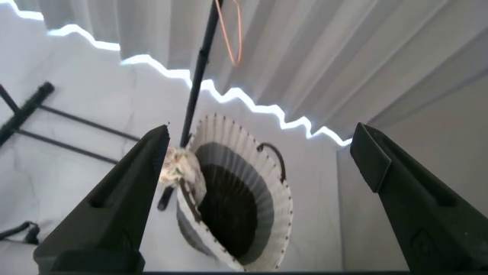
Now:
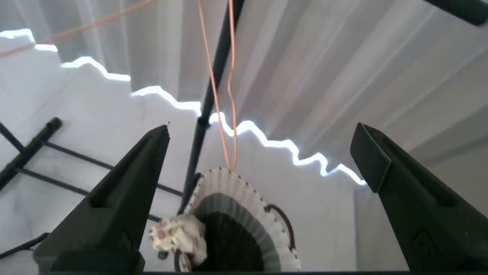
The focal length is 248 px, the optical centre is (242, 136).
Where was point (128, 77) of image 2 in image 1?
[117, 46]
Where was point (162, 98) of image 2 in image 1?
[152, 67]
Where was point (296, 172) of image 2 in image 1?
[283, 135]
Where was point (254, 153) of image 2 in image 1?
[243, 117]
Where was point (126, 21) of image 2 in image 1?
out of view
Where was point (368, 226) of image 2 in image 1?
[349, 181]
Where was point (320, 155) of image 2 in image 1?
[305, 119]
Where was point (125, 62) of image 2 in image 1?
[115, 30]
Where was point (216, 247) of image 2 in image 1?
[211, 198]
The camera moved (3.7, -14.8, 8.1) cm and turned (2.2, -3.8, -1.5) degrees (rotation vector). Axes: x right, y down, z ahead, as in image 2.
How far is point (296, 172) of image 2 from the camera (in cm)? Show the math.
In image 1: (283, 135)
Lens distortion: small
Corrected for the turn = (283, 135) rotated by (-2.2, 3.8, 1.5) degrees = (300, 146)
Disparity in y = 146 - 172 = -26 px
Pixels from centre = 146 - 136 = 10 px
Depth = (focal length * move down - pixels from centre * move ahead) / disparity = (248 * (-14.8) - 10 * 8.1) / (-26) = (-3670.4 - 81) / (-26) = -3751.4 / (-26) = 144.3 cm
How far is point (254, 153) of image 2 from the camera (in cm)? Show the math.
In image 1: (243, 117)
Lens distortion: small
Corrected for the turn = (243, 117) rotated by (-2.2, 3.8, 1.5) degrees = (260, 127)
Disparity in y = 127 - 153 = -26 px
Pixels from centre = 127 - 136 = -9 px
Depth = (focal length * move down - pixels from centre * move ahead) / disparity = (248 * (-14.8) - (-9) * 8.1) / (-26) = (-3670.4 - (-72.9)) / (-26) = -3597.5 / (-26) = 138.4 cm
